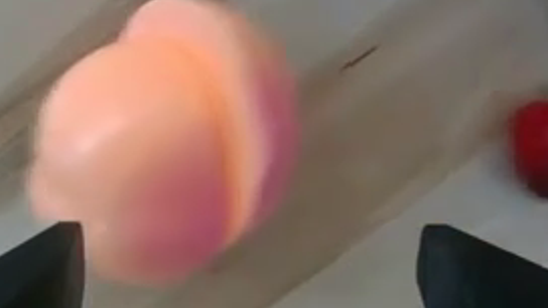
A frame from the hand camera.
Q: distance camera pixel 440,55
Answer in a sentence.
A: The camera's distance to pixel 440,55 comes out to 16.3cm.
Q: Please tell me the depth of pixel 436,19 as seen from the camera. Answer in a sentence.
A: The photo places pixel 436,19 at a depth of 16.0cm.
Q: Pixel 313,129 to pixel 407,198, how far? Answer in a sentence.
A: Going straight from pixel 313,129 to pixel 407,198 covers 3.1cm.
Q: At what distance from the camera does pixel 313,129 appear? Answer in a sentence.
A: The distance from the camera to pixel 313,129 is 16.4cm.
